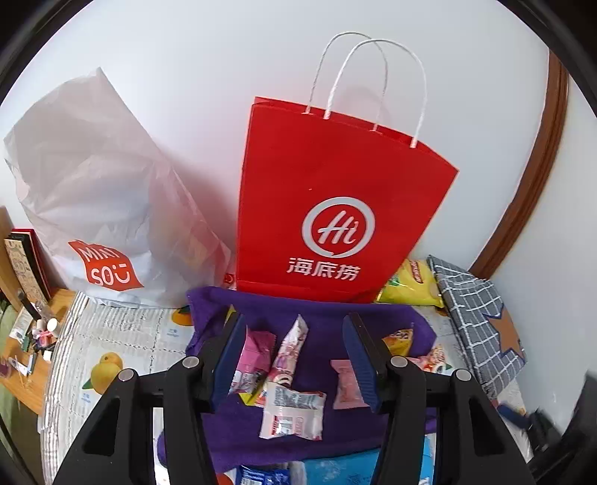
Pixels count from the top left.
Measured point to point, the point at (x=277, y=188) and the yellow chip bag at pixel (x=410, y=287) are 31.1cm apart.
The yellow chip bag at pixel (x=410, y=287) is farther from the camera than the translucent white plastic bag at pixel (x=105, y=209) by 23.8cm.
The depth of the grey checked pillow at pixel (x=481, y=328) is 36.6cm.
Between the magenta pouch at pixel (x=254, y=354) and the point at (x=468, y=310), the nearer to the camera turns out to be the magenta pouch at pixel (x=254, y=354).
